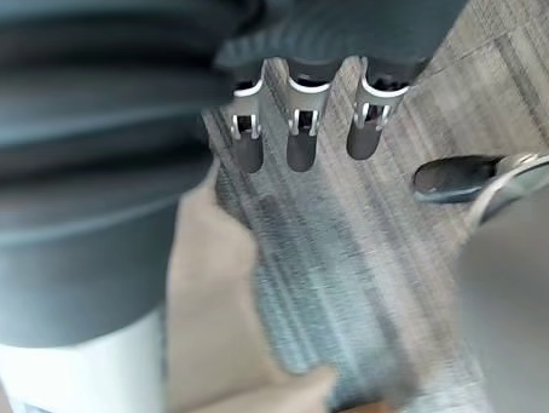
How far is the point at (x=80, y=383) from me, looking through this camera? Answer in cm. Format: JSON
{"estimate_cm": 6.2}
How far is the point at (x=11, y=326) from me, looking through this camera? Answer in cm. Format: JSON
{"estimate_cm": 5.7}
How far is the point at (x=91, y=87) from me, looking through this camera? Answer in cm. Format: JSON
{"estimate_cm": 4.6}
How far is the point at (x=331, y=45) from me, looking through this camera? Answer in cm. Format: JSON
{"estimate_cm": 8.6}
How far is the point at (x=62, y=348) from me, looking through this camera? Answer in cm. Format: JSON
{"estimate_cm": 5.9}
